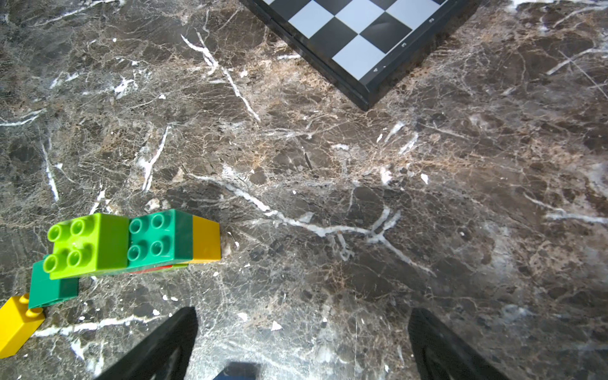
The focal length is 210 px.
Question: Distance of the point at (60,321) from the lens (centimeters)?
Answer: 20.0 cm

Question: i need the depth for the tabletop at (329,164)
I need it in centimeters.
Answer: 19.6 cm

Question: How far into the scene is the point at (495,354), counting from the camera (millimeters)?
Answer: 142 mm

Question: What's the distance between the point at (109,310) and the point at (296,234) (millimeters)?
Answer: 184 mm

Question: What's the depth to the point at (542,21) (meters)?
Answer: 0.196 m

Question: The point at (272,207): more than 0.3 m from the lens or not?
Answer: Nope

